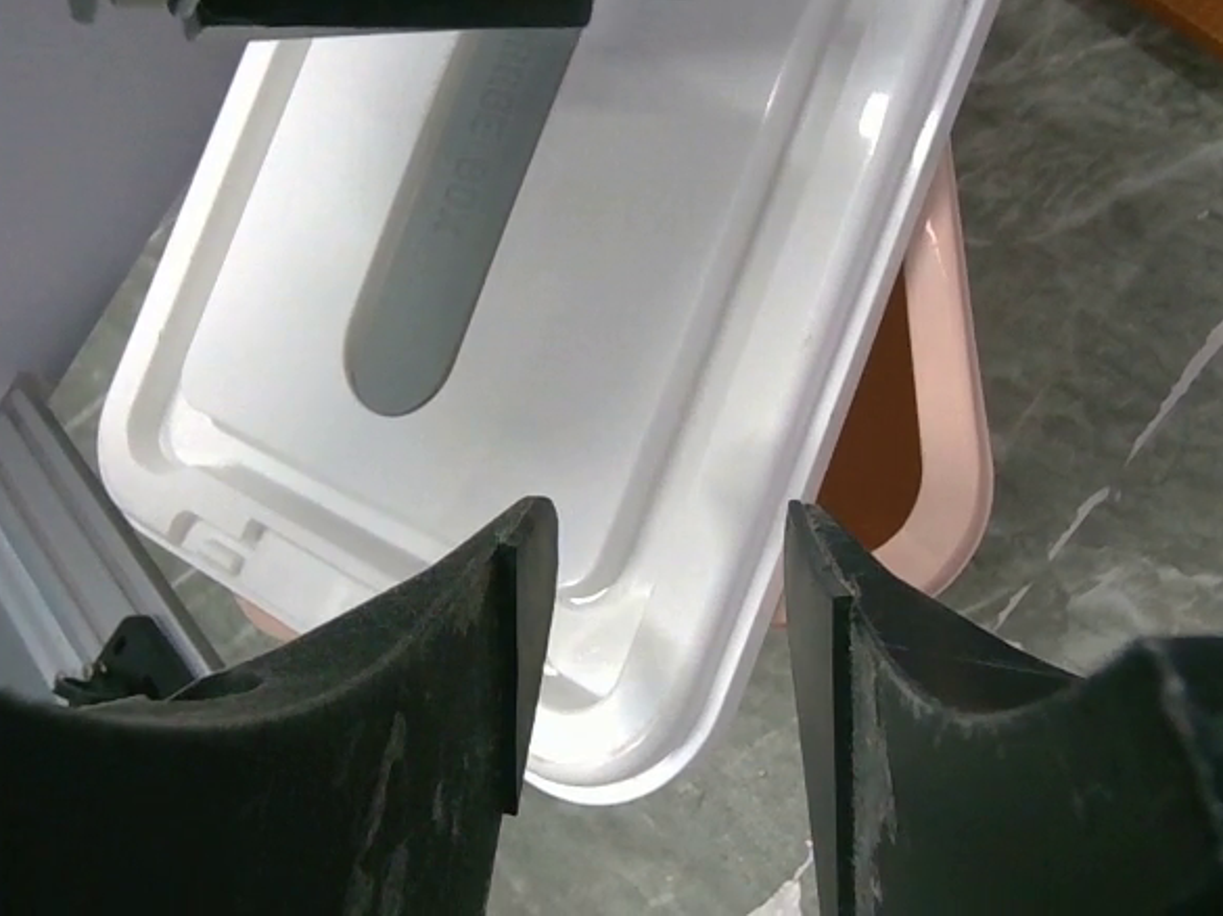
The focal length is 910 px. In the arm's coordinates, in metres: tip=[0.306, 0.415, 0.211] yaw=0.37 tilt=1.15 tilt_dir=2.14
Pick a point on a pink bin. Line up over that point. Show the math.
Pink bin: at (931, 436)
Spot straight below the gripper: (749, 543)
Offset right in the picture ~ 0.034 m
Offset up in the picture ~ 0.022 m
Picture right, in the arm's axes = (cos(yaw), sin(yaw)) = (cos(0.37), sin(0.37)) = (0.932, 0.362)
Picture up, in the arm's axes = (-sin(yaw), cos(yaw)) = (-0.362, 0.932)
Move = offset right * picture right + offset up * picture up = 0.034 * (0.932, 0.362) + 0.022 * (-0.362, 0.932) = (0.024, 0.033) m
New position = tip + move = (0.306, 0.415) + (0.024, 0.033) = (0.330, 0.448) m
Length of the move = sqrt(0.024**2 + 0.033**2) = 0.041 m
Lined up to begin with (within 0.02 m)? 0.041 >= 0.02, so no
